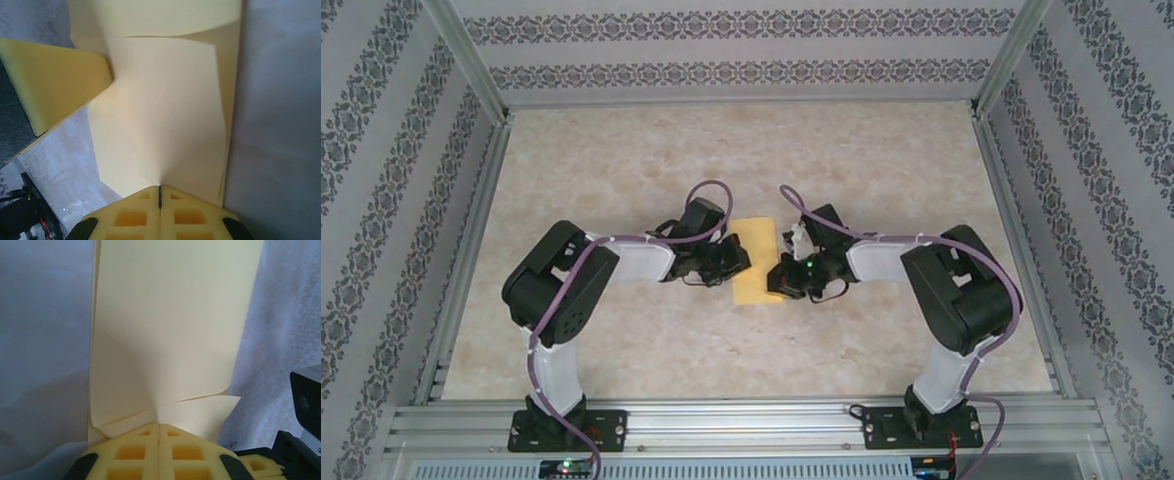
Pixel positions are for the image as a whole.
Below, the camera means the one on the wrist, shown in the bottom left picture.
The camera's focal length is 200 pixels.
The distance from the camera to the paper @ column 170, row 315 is 8 cm.
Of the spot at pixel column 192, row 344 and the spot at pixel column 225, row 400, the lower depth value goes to the spot at pixel column 192, row 344.
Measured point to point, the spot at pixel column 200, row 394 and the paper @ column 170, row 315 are 5 cm apart.
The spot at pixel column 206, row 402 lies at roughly 12 cm from the camera.
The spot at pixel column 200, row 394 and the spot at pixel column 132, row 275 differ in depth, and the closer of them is the spot at pixel column 132, row 275.
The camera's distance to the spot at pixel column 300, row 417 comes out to 13 cm.
